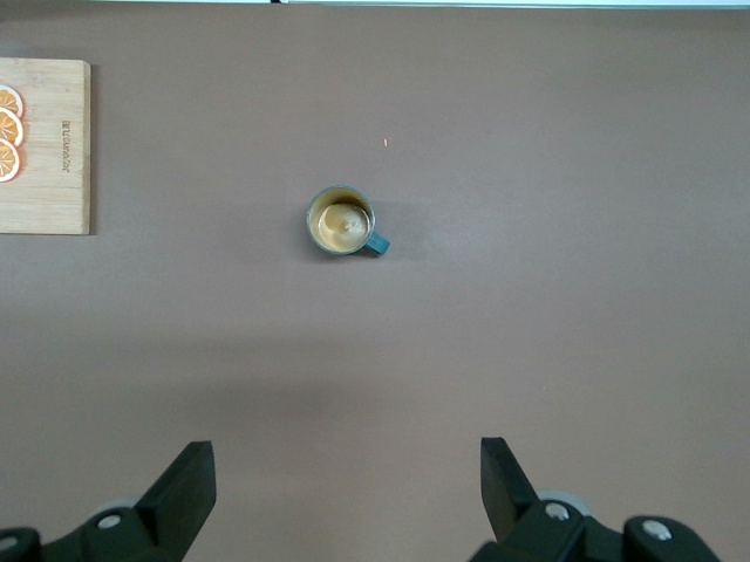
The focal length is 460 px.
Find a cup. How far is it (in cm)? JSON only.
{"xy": [340, 213], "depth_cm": 63.6}
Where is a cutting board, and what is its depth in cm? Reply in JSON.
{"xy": [45, 176], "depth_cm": 61.9}
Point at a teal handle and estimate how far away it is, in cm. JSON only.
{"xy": [376, 242], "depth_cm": 61.7}
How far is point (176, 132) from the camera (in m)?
0.636
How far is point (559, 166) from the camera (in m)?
0.640
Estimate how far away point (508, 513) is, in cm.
11.8
